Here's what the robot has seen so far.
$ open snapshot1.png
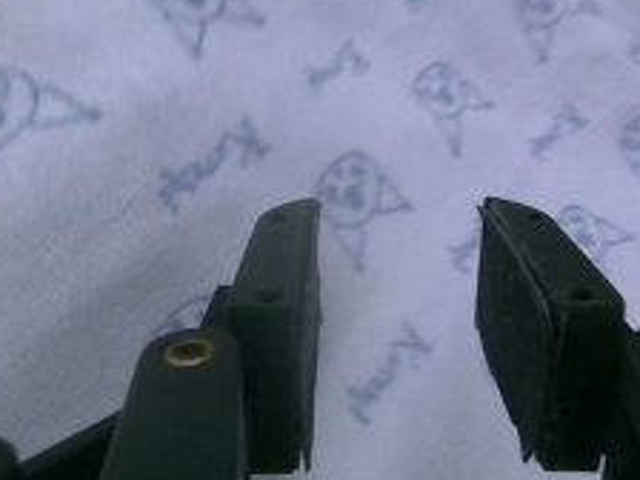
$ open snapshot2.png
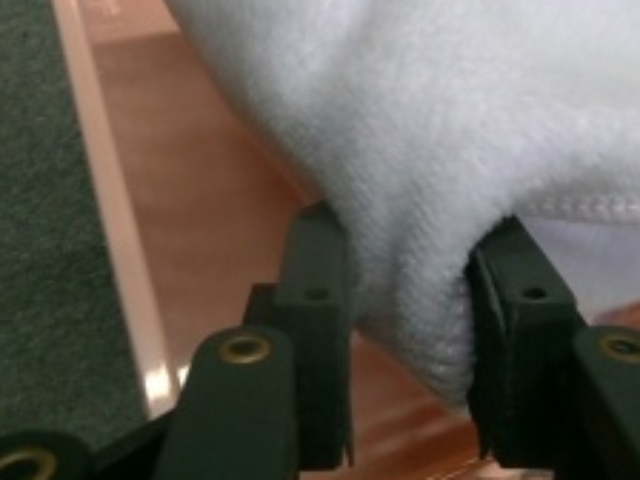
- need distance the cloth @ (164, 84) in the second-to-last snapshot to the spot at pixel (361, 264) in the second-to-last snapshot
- 0.064 m.
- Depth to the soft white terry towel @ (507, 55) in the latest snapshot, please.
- 0.099 m.
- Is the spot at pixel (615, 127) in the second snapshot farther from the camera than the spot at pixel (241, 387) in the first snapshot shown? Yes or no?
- Yes.
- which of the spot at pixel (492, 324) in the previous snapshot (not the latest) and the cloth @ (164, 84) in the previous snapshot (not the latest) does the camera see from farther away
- The cloth @ (164, 84) in the previous snapshot (not the latest).
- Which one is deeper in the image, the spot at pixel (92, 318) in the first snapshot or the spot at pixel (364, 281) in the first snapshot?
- The spot at pixel (364, 281) in the first snapshot.
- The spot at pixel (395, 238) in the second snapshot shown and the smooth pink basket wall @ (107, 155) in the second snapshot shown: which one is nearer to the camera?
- The spot at pixel (395, 238) in the second snapshot shown.
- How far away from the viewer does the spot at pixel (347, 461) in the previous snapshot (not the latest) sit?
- 0.124 m.
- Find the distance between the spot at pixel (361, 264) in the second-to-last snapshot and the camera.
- 0.151 m.
